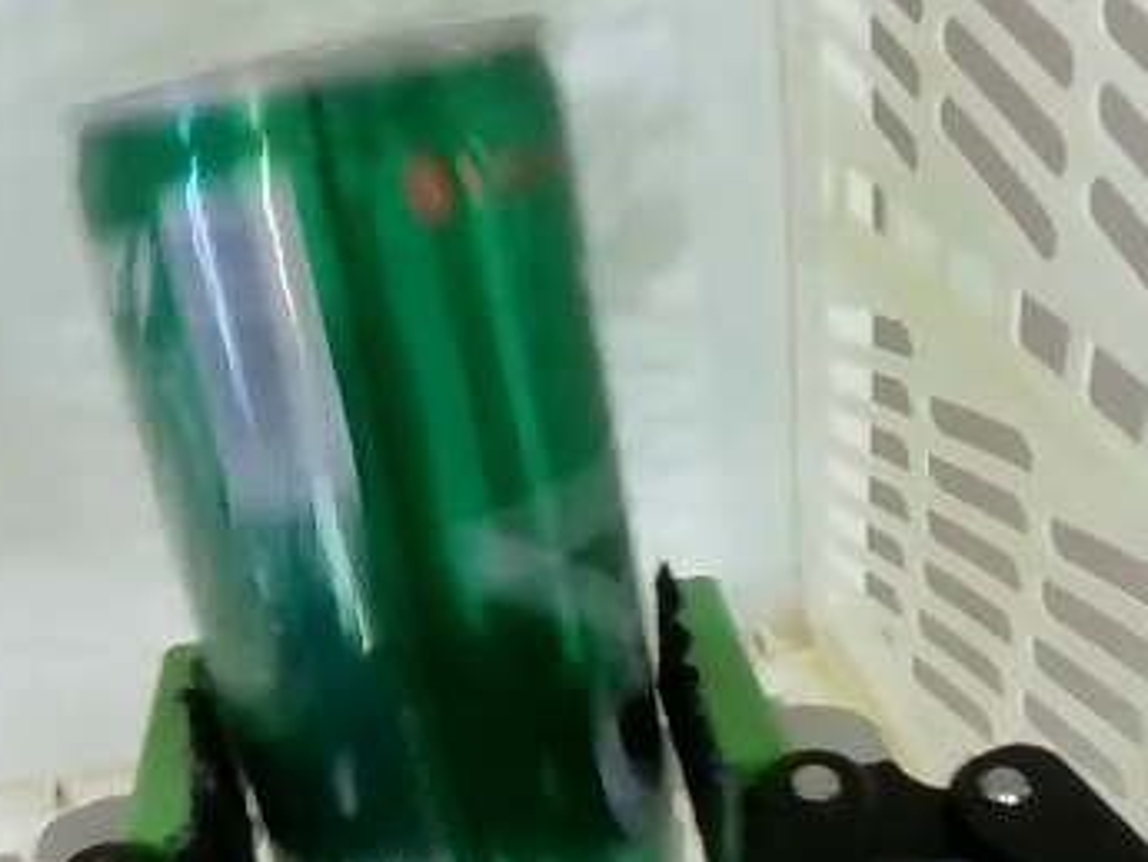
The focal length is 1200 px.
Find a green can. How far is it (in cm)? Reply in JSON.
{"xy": [331, 231], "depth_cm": 10.1}
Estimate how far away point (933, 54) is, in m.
0.166
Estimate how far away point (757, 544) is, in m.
0.260
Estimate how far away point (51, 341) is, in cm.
21.0
